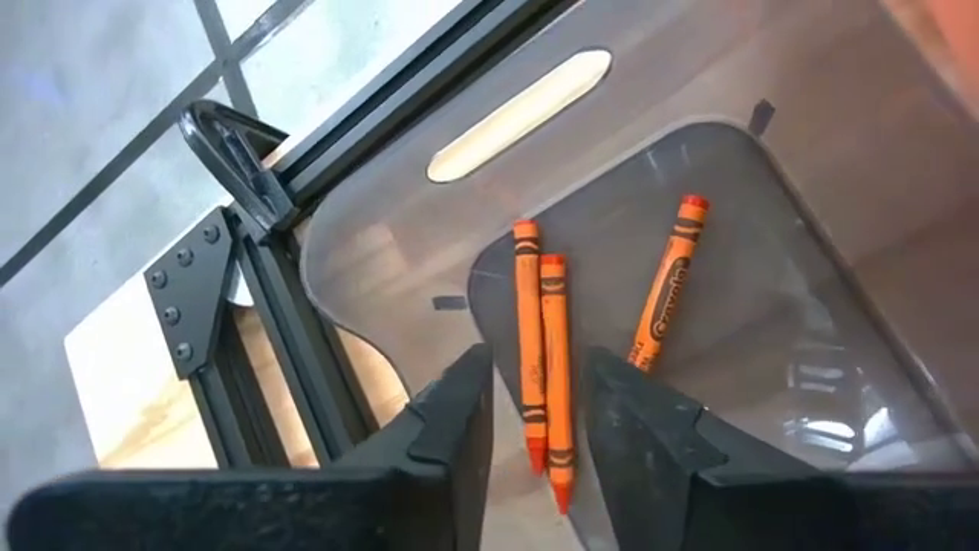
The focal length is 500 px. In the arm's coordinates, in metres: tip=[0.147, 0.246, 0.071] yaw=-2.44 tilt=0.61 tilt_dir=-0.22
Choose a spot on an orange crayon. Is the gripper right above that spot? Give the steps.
Orange crayon: pixel (552, 260)
Going straight down, the gripper lands at: (604, 356)
Offset right in the picture ≈ -0.016 m
Offset up in the picture ≈ 0.034 m
Picture right, in the arm's axes = (cos(yaw), sin(yaw)) = (cos(-2.44), sin(-2.44)) = (-0.764, -0.645)
Picture up, in the arm's axes = (-sin(yaw), cos(yaw)) = (0.645, -0.764)
Move = offset right × picture right + offset up × picture up = -0.016 × (-0.764, -0.645) + 0.034 × (0.645, -0.764) = (0.034, -0.016) m
Target = tip + move = (0.147, 0.246) + (0.034, -0.016) = (0.181, 0.230) m
Length of the move = √(0.034² + (-0.016)²) = 0.038 m
Lined up (within 0.02 m)? 0.038 ≥ 0.02, so no
